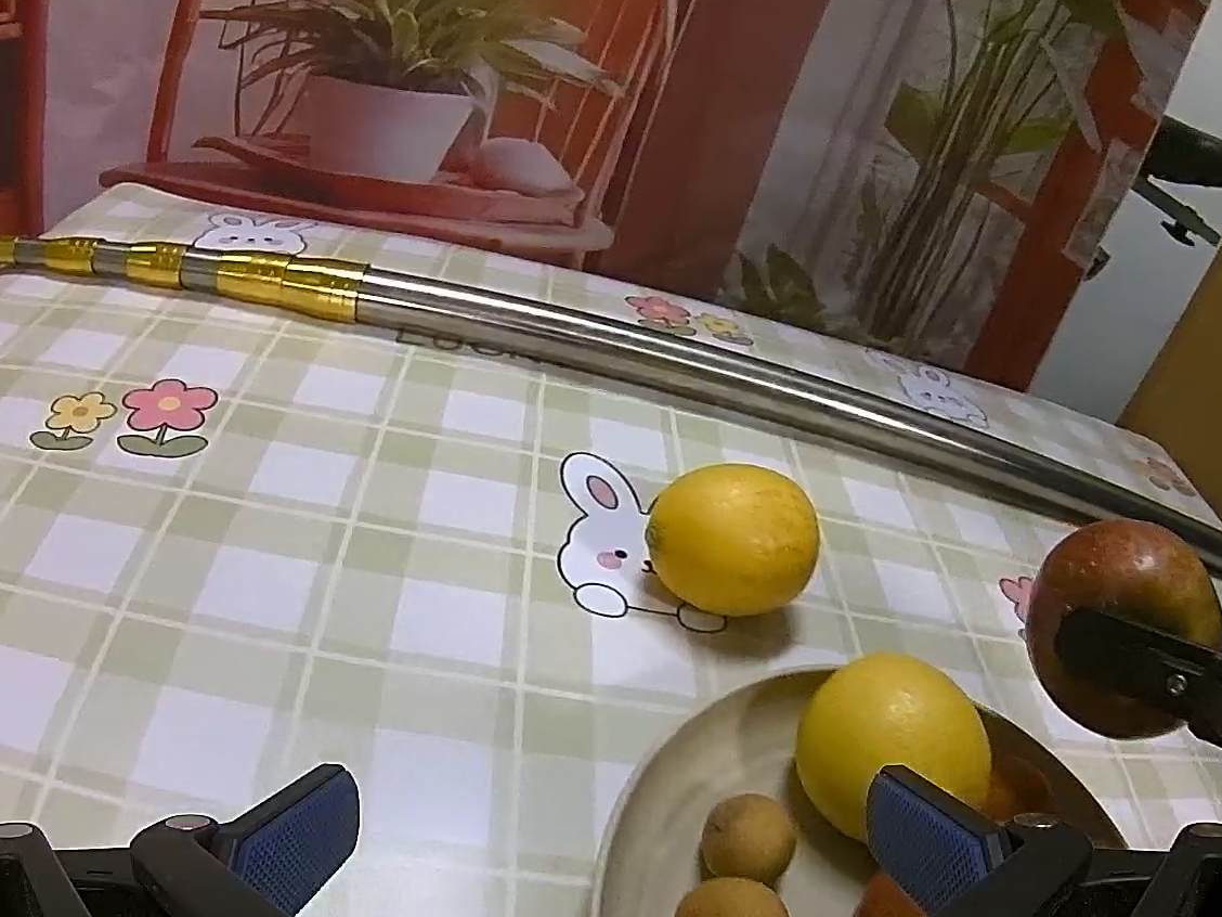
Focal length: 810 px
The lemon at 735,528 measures 6.1 cm across.
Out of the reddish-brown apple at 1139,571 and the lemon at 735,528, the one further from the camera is the lemon.
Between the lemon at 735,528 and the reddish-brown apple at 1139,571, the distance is 13.3 cm.
